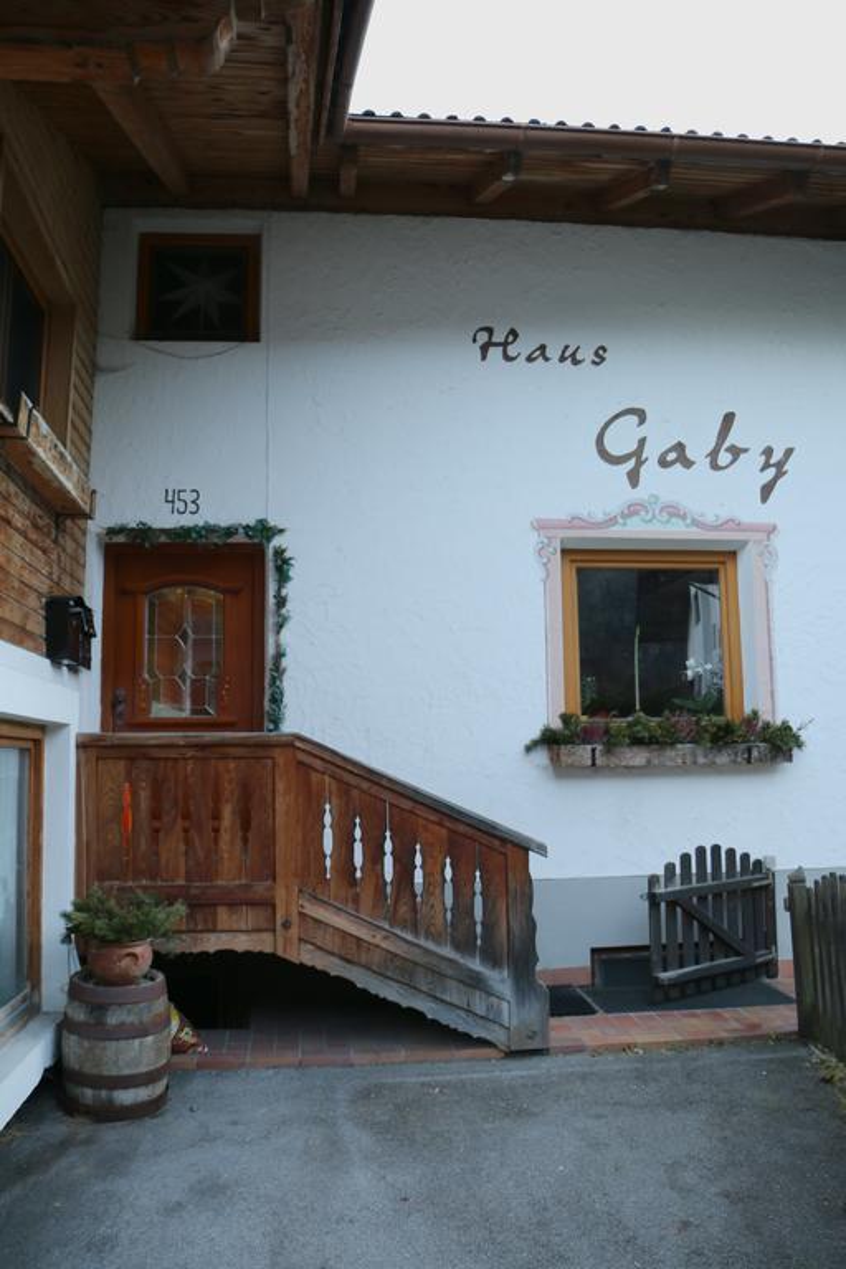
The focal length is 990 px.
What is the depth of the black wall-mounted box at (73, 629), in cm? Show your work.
Edges: (72, 596), (72, 671)
Actual span ~ 39.2 cm
Span in the image = 671 - 596 = 75 px
Depth = focal length * actual span / span in the image = 990 * 39.2 / 75 = 517.4 cm
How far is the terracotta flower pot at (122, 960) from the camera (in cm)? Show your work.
Edges: (85, 967), (152, 961)
Actual span ~ 30.5 cm
Span in the image = sqrt((152 - 85)**2 + (967 - 961)**2) = 67 px
Depth = focal length * actual span / span in the image = 990 * 30.5 / 67 = 450.7 cm
